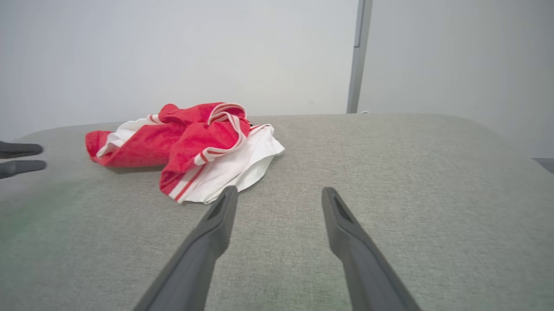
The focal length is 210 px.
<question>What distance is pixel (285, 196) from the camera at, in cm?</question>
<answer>23.2 cm</answer>
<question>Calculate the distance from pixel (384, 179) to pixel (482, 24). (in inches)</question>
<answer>22.7 in</answer>
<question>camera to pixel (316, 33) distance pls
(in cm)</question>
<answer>53.5 cm</answer>
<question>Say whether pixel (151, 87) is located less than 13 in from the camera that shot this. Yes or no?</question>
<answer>no</answer>
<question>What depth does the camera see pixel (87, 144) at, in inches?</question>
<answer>12.3 in</answer>
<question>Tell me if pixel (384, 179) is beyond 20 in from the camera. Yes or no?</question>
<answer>no</answer>
